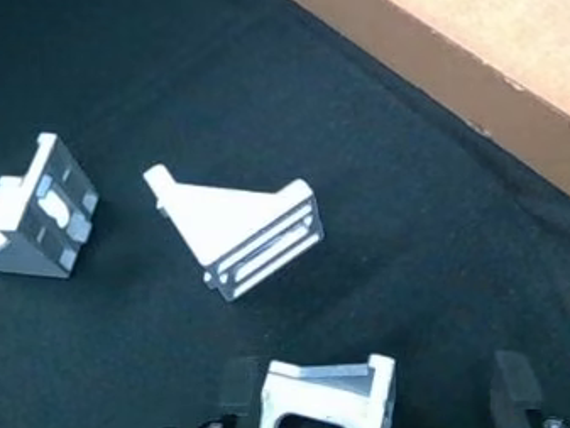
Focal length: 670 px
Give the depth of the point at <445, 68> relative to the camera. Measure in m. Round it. The camera is 0.23 meters from the point at <445, 68>.
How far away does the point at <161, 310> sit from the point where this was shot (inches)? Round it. Somewhere near 9 inches.
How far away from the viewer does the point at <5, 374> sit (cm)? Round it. About 23 centimeters.
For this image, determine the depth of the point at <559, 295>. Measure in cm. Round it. 21 centimeters, roughly.
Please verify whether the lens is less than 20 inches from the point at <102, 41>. yes
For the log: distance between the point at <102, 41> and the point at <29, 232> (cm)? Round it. 12 centimeters
